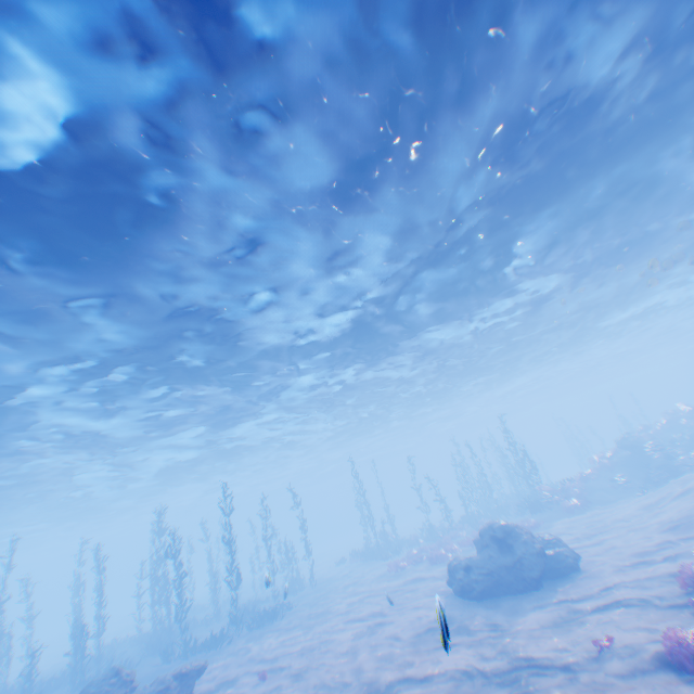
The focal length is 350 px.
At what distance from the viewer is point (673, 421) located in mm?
30922

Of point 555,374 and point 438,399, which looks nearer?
point 438,399

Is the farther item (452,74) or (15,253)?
(15,253)

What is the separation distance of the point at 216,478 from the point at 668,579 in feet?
151

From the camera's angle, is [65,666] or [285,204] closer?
[285,204]

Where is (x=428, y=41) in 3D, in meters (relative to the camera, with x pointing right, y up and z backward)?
(1.78, 6.63, -7.54)

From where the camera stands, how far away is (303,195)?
10172 mm

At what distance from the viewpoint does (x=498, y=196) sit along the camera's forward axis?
12.5 m

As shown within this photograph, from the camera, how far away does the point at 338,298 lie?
15.6 metres

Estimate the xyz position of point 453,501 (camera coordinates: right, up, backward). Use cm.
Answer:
(2153, -3114, -6994)

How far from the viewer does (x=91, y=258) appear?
1007cm

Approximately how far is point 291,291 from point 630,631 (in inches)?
552

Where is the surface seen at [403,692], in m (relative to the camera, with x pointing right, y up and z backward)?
(1.42, -8.60, -8.64)

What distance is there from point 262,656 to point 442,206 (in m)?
19.2

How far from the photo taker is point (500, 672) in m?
8.20

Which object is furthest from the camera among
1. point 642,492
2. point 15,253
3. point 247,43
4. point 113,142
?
point 642,492

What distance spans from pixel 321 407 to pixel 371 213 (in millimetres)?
21117

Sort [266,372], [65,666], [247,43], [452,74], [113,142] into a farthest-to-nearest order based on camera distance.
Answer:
[65,666] → [266,372] → [452,74] → [113,142] → [247,43]

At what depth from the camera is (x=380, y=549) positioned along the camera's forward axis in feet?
103

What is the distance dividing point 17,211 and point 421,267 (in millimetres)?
13097

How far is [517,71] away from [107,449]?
30099 millimetres

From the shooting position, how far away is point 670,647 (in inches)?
269

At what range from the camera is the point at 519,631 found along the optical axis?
9.84 meters
